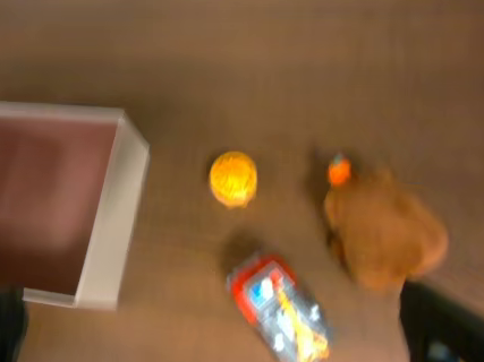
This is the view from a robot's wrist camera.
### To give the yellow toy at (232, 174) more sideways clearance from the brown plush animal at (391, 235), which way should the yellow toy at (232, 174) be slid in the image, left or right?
left

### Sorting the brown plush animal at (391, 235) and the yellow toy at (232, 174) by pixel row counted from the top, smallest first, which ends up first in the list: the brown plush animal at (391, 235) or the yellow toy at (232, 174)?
the yellow toy

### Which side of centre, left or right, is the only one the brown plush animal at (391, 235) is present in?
right

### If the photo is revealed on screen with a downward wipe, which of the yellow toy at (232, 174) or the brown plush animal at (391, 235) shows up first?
the yellow toy

